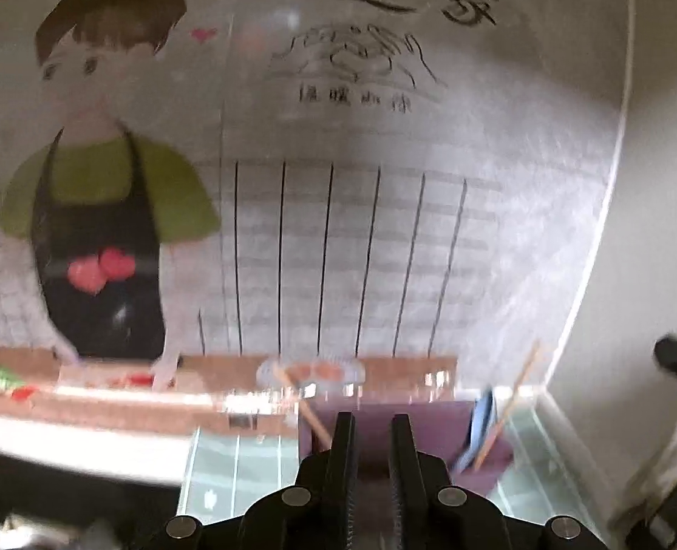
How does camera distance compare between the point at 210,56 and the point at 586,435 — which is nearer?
the point at 210,56

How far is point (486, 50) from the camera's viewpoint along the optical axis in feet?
0.900

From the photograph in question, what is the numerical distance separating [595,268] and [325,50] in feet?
1.201

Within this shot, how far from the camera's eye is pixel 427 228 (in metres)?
0.341

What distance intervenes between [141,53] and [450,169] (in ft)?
0.971

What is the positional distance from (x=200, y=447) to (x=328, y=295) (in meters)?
0.226

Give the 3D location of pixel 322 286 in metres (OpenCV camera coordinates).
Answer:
(-0.015, 0.011, 0.354)

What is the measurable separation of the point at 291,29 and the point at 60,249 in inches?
11.76

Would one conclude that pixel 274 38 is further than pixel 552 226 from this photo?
No

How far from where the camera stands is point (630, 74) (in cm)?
27.5

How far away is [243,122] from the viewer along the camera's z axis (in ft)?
0.943

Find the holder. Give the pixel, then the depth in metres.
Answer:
(441, 425), 0.336 metres

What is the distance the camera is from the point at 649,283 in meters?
0.277

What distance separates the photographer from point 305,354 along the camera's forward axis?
15.05 inches

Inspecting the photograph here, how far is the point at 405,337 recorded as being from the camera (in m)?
0.386

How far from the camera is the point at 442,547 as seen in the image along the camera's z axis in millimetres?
58

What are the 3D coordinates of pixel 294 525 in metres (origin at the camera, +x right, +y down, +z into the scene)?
(-0.010, 0.050, 0.063)

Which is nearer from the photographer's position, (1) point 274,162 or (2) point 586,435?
(1) point 274,162
